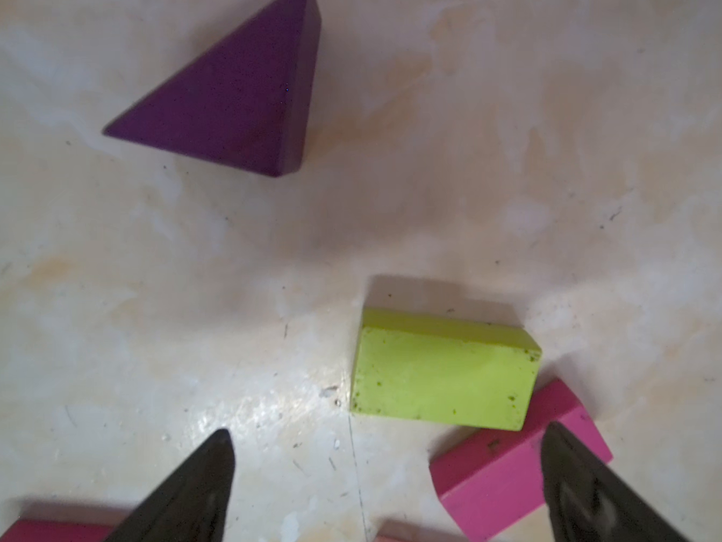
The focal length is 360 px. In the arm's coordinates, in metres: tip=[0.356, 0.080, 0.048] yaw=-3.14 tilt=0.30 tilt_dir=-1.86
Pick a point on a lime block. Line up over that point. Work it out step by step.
Lime block: at (444, 371)
Going straight down, the gripper lands at: (375, 400)
Error right in the image ≈ 0.023 m
Error up in the image ≈ 0.009 m
Image right, in the arm's axes = (cos(yaw), sin(yaw)) = (cos(-3.14), sin(-3.14)) = (-1.000, -0.002)
Image up, in the arm's axes = (-sin(yaw), cos(yaw)) = (0.002, -1.000)
Move = error right * image right + error up * image up = 0.023 * (-1.000, -0.002) + 0.009 * (0.002, -1.000) = (-0.023, -0.009) m
Goal = tip + move = (0.356, 0.080) + (-0.023, -0.009) = (0.333, 0.071) m
Length of the move = sqrt((-0.023)^2 + (-0.009)^2) = 0.025 m
Already lined up (within 0.02 m)? 0.025 >= 0.02, so no
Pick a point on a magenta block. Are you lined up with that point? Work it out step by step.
Magenta block: at (505, 484)
Going straight down, the gripper lands at: (375, 400)
Error right in the image ≈ 0.048 m
Error up in the image ≈ -0.035 m
Image right, in the arm's axes = (cos(yaw), sin(yaw)) = (cos(-3.14), sin(-3.14)) = (-1.000, -0.002)
Image up, in the arm's axes = (-sin(yaw), cos(yaw)) = (0.002, -1.000)
Move = error right * image right + error up * image up = 0.048 * (-1.000, -0.002) + (-0.035) * (0.002, -1.000) = (-0.048, 0.035) m
Goal = tip + move = (0.356, 0.080) + (-0.048, 0.035) = (0.308, 0.115) m
Length of the move = sqrt((-0.048)^2 + 0.035^2) = 0.059 m
Lined up (within 0.02 m)? 0.059 >= 0.02, so no
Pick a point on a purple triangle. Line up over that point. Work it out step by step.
Purple triangle: at (236, 93)
Going straight down, the gripper lands at: (375, 400)
Error right in the image ≈ -0.035 m
Error up in the image ≈ 0.085 m
Image right, in the arm's axes = (cos(yaw), sin(yaw)) = (cos(-3.14), sin(-3.14)) = (-1.000, -0.002)
Image up, in the arm's axes = (-sin(yaw), cos(yaw)) = (0.002, -1.000)
Move = error right * image right + error up * image up = -0.035 * (-1.000, -0.002) + 0.085 * (0.002, -1.000) = (0.035, -0.085) m
Goal = tip + move = (0.356, 0.080) + (0.035, -0.085) = (0.391, -0.005) m
Length of the move = sqrt(0.035^2 + (-0.085)^2) = 0.092 m
Already lined up (within 0.02 m)? 0.092 >= 0.02, so no
